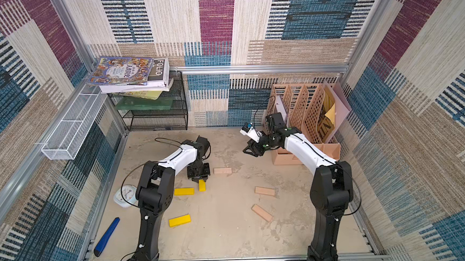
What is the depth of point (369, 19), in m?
0.812
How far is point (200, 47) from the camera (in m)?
0.888
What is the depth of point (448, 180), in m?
0.577
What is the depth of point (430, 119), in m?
0.618
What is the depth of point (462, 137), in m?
0.540
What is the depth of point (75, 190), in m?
0.835
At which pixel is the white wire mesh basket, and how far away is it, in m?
(65, 139), 0.725 m
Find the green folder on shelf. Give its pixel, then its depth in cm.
(123, 103), 101.4 cm
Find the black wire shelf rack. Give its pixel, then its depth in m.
(138, 110), 1.162 m
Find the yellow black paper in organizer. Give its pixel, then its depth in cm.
(326, 123), 100.8 cm
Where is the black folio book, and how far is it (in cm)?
(159, 80), 82.0 cm
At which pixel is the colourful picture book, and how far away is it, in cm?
(112, 70), 83.0 cm
